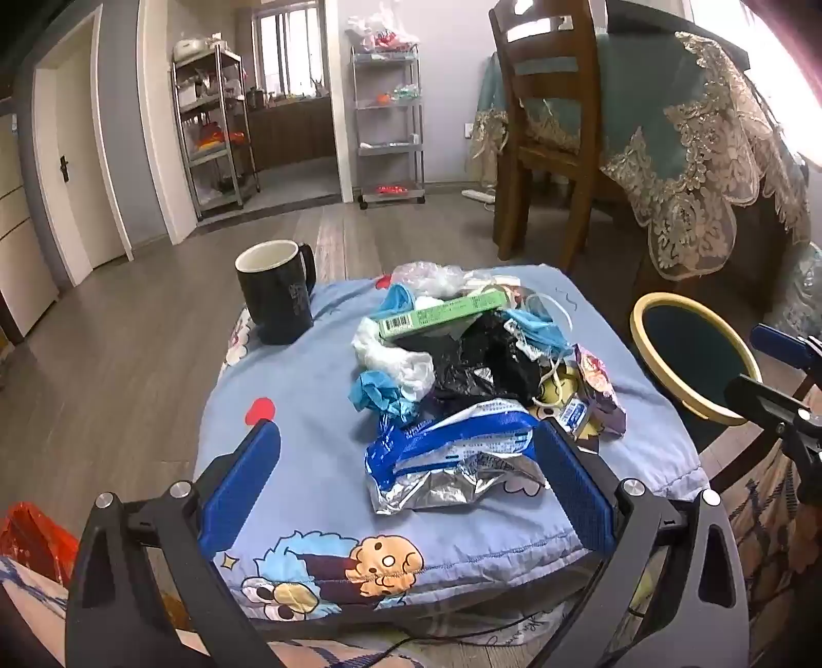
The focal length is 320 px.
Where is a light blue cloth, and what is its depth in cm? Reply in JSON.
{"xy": [375, 390], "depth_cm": 25.7}
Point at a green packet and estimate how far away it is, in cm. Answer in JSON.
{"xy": [415, 321], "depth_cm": 31.6}
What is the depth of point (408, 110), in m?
1.374
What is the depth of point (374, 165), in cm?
152.3
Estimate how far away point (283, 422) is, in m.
0.289
